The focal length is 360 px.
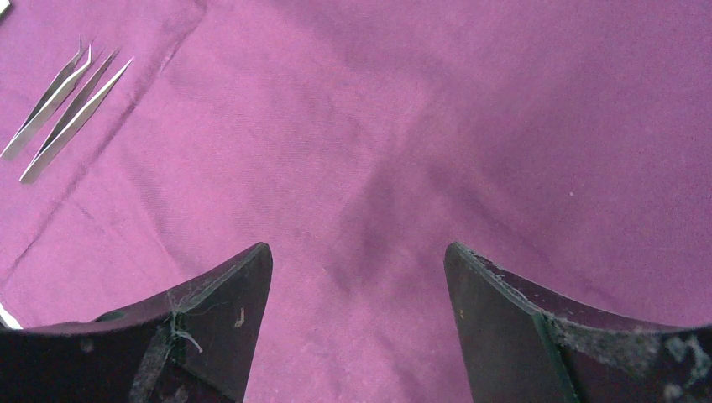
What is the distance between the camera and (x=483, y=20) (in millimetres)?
221

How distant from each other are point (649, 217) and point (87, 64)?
398 mm

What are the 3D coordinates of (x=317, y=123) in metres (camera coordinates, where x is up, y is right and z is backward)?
(0.054, -0.028, -0.240)

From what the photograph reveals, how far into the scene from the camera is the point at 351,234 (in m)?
0.232

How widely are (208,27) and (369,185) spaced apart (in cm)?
16.6

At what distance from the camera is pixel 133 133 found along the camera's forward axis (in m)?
0.268

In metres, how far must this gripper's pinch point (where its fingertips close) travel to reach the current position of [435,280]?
0.089

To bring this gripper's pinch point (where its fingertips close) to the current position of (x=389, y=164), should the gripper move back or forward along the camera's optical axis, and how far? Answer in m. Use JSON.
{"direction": "forward", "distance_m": 0.080}

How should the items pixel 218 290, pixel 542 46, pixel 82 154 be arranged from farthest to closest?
1. pixel 82 154
2. pixel 542 46
3. pixel 218 290

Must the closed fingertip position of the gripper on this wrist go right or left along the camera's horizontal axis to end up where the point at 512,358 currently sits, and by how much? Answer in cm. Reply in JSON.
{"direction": "right", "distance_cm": 3.7}

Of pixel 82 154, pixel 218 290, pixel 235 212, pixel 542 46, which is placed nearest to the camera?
pixel 218 290

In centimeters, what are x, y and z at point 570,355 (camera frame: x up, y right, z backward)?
(-2.5, 3.6, -6.1)

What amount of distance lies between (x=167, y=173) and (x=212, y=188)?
3.8 cm

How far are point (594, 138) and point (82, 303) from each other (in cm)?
36.6

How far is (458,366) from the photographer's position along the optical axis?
21.5 cm

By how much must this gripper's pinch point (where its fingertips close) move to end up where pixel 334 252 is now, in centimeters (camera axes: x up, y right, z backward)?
(-1.2, -1.5, -8.4)

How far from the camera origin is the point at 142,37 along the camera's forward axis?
0.888ft

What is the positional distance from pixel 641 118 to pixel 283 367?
26.1 cm

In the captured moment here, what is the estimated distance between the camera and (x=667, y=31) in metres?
0.201

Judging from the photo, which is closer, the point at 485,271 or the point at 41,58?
the point at 485,271

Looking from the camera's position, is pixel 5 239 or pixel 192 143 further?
pixel 5 239

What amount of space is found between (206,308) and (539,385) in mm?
75

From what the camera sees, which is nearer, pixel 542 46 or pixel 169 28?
pixel 542 46

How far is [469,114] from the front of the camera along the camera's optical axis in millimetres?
220

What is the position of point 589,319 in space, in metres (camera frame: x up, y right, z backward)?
(-0.023, 0.046, -0.071)

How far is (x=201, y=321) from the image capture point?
85 millimetres

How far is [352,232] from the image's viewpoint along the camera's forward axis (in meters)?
0.232
